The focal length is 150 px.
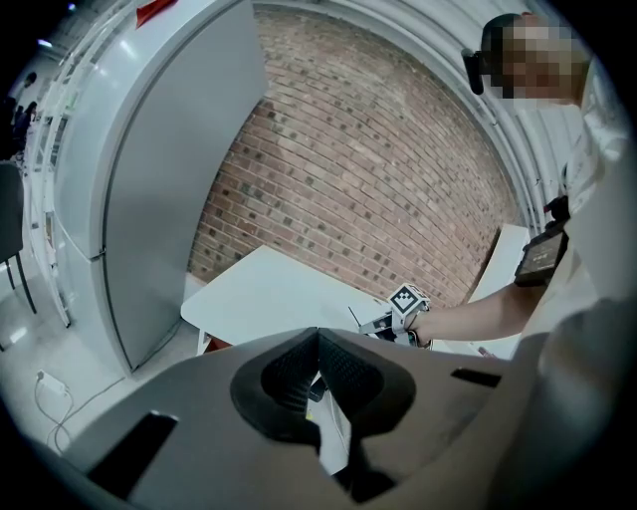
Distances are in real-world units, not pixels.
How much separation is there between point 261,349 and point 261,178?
2.669ft

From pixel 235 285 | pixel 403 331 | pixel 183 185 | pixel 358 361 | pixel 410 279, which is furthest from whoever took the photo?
pixel 410 279

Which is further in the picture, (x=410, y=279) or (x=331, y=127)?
(x=410, y=279)

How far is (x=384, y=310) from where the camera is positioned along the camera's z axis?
801 mm

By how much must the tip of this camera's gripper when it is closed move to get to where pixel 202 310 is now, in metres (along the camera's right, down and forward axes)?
(-0.230, 0.055, 0.134)

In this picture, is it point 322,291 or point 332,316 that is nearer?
point 332,316

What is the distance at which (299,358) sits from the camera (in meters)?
0.076

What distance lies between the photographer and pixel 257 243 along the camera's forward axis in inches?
31.06

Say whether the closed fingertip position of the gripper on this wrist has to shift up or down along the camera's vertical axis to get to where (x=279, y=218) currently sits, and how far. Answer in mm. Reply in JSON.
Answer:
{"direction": "up", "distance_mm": 243}

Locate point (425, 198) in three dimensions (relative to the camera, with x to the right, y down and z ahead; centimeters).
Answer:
(69.3, -35.6, 80.4)

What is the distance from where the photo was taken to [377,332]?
0.364 metres

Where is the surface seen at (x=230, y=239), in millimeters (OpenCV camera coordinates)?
(-475, -84, 768)

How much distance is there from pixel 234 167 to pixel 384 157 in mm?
822

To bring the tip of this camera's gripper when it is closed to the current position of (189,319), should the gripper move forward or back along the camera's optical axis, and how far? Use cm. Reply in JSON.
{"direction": "forward", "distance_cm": 10.2}

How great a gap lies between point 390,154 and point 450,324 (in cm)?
87.9

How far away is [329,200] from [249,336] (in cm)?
70.3

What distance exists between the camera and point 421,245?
88.6cm

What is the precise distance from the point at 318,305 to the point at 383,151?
86.9 cm

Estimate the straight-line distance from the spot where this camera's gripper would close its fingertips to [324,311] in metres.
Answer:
0.407

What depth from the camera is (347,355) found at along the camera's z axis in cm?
6.9

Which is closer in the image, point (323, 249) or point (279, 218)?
point (279, 218)

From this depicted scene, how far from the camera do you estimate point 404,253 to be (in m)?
0.888

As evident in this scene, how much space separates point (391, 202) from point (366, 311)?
2.021 feet

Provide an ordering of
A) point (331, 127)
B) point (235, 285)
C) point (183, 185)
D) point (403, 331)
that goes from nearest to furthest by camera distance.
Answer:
point (403, 331)
point (235, 285)
point (183, 185)
point (331, 127)

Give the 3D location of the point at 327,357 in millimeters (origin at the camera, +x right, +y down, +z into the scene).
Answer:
(7, 65, 85)

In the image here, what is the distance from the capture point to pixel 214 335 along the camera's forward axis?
21.8 centimetres

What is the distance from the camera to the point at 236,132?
0.556 meters
